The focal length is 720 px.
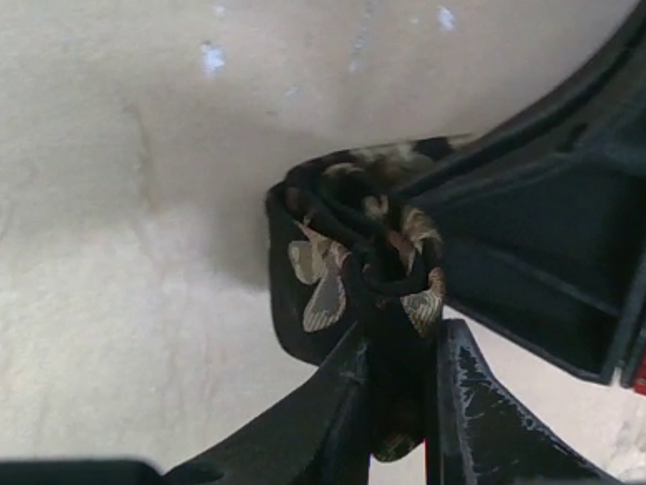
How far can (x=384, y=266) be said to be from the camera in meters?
0.15

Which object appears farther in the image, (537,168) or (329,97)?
(329,97)

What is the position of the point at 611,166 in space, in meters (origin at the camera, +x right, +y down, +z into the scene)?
(0.062, -0.016, 0.144)

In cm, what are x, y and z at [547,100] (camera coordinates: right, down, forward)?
(5.9, -3.7, 17.9)

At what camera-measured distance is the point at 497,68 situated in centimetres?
22.3

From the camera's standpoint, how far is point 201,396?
0.22 meters

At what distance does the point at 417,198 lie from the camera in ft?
0.61

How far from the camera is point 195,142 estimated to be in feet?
0.65

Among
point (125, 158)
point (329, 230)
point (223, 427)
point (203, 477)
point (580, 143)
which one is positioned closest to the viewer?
point (203, 477)

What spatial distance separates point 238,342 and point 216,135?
6.2 cm

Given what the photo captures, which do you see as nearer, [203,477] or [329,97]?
[203,477]

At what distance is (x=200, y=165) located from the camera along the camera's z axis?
0.20 meters

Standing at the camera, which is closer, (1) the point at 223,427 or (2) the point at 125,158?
(2) the point at 125,158

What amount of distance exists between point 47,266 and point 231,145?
0.180ft

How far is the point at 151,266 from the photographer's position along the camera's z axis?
0.20 m

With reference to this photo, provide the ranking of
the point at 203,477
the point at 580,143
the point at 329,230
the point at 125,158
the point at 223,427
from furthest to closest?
the point at 223,427, the point at 125,158, the point at 329,230, the point at 580,143, the point at 203,477

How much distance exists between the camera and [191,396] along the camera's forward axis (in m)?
0.22

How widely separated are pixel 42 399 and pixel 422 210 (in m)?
0.11

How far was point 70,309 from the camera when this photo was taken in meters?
0.20

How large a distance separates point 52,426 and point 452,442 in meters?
0.15

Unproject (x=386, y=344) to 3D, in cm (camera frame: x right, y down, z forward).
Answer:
(1.2, 1.9, 13.2)

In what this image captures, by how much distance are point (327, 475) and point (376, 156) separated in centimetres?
14.2

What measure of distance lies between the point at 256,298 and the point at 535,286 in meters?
0.08
